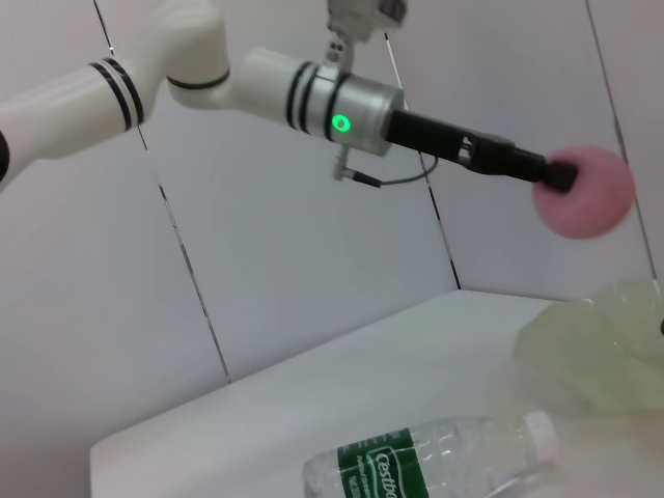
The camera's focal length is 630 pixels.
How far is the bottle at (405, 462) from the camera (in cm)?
43.7
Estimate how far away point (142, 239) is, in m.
0.879
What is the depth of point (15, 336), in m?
0.827
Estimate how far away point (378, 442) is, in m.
0.444
